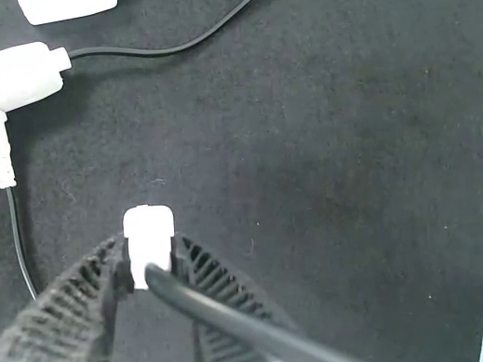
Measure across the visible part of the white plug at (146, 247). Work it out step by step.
Physical span ≈ 1.2 cm
Edge pixels: (128, 247), (170, 247)
Span in pixels = 170 − 128 = 42 px
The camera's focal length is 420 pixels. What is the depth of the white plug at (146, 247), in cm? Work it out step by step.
Depth = focal length × physical span / span in pixels = 420 × 1.2 / 42 = 12.0 cm
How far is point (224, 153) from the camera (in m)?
0.223
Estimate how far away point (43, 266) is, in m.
0.208
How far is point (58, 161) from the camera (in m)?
0.215
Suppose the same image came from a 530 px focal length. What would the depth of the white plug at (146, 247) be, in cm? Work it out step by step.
Depth = focal length × physical span / span in pixels = 530 × 1.2 / 42 = 15.1 cm
